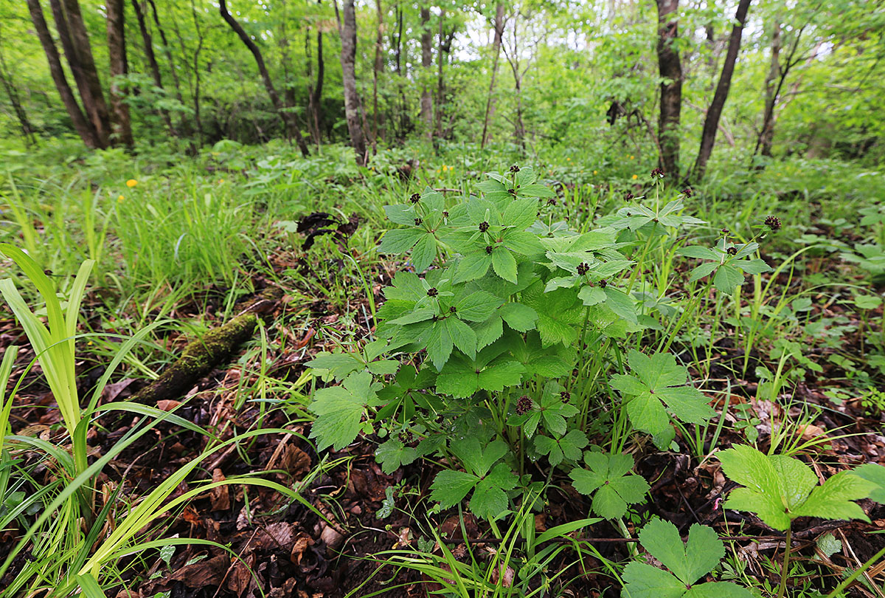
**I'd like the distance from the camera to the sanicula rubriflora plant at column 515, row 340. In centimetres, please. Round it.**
51 centimetres

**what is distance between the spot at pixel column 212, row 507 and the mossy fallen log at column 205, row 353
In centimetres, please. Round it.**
32 centimetres

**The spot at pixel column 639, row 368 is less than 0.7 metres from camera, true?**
yes

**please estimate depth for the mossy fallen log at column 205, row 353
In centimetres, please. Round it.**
84 centimetres

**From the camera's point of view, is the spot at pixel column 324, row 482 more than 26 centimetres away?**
yes

